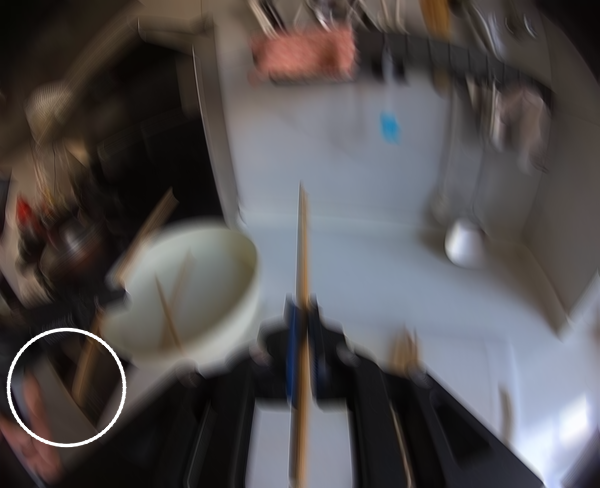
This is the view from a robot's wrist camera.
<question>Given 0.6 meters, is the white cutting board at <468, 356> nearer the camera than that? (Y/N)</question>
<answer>Y.</answer>
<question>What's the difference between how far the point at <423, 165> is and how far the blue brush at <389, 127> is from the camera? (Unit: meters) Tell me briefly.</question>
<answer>Roughly 0.076 meters farther from the camera.</answer>
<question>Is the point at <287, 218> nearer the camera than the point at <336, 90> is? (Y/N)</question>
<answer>N.</answer>
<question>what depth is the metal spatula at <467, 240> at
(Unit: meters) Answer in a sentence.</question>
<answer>That's 0.362 meters.</answer>
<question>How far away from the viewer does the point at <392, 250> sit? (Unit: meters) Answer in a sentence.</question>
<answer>The point at <392, 250> sits about 0.437 meters away.</answer>
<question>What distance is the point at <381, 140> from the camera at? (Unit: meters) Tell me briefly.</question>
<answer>Close to 0.388 meters.</answer>
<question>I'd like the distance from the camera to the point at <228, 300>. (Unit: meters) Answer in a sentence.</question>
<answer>I'd say 0.334 meters.</answer>
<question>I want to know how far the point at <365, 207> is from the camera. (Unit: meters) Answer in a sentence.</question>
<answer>The depth is 0.483 meters.</answer>
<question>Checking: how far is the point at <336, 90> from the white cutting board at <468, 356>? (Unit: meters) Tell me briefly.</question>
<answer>Estimated: 0.489 meters.</answer>
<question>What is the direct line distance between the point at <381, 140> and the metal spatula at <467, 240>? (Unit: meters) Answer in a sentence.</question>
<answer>My estimate is 0.254 meters.</answer>
